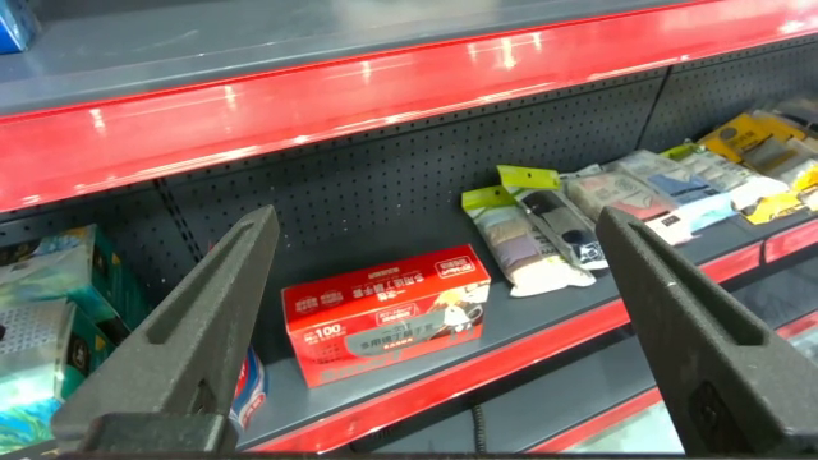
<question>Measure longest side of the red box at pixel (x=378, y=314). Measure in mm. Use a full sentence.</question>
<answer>A ruler laid along the red box at pixel (x=378, y=314) would read about 236mm.</answer>
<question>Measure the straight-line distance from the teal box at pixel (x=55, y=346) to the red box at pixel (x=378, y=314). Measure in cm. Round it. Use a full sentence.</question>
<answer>The real-world distance between the teal box at pixel (x=55, y=346) and the red box at pixel (x=378, y=314) is approximately 30cm.</answer>
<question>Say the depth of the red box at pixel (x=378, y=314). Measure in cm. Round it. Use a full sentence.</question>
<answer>The distance from the camera to the red box at pixel (x=378, y=314) is 47cm.</answer>
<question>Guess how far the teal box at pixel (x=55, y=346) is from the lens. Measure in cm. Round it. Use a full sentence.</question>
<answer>The teal box at pixel (x=55, y=346) has a depth from the camera of 37cm.</answer>
